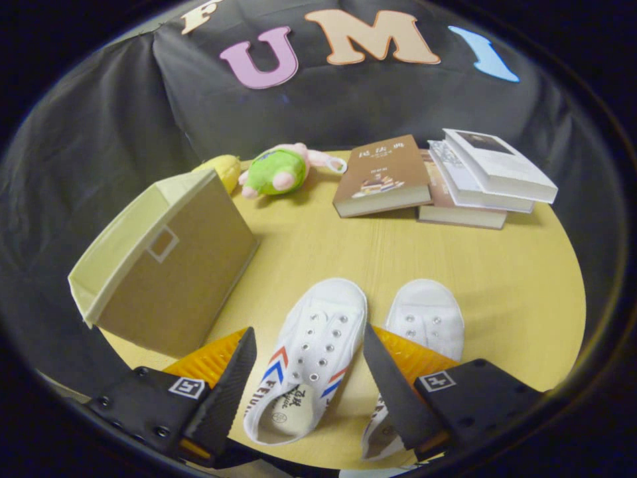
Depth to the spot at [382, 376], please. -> Close to 3.6 in.
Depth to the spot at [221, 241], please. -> Close to 11.8 in.
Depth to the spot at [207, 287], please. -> Close to 10.9 in.
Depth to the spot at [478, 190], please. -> Close to 10.5 in.
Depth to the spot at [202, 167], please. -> Close to 21.1 in.
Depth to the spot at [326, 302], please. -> Close to 9.0 in.
